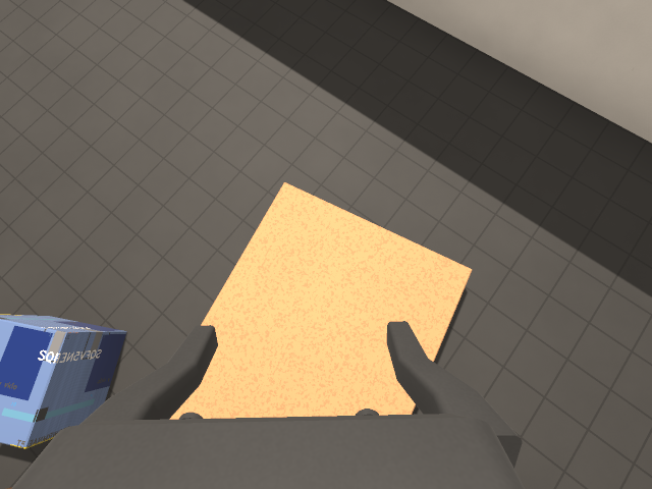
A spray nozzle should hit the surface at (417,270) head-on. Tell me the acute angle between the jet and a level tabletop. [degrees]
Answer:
90 degrees
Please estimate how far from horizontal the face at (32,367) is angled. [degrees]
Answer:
0 degrees
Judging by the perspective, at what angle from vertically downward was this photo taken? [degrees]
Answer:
15 degrees
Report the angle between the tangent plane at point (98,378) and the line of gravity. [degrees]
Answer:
0 degrees
